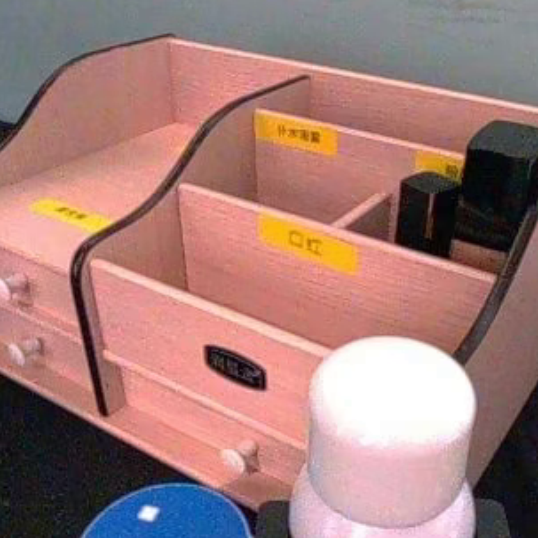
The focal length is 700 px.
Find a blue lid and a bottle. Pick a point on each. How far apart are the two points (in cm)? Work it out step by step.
Blue lid: at (164, 533), depth ≈ 22.1 cm
Bottle: at (380, 510), depth ≈ 13.7 cm
Difference in the image plane ≈ 7.2 cm
Depth difference = 22.1 - 13.7 = 8.4 cm
Straight-line distance = √(difference in the image plane² + depth difference²) = √(7.2² + 8.4²) = 11.1 cm
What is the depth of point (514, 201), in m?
0.265
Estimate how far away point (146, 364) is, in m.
0.305
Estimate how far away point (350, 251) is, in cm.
28.9
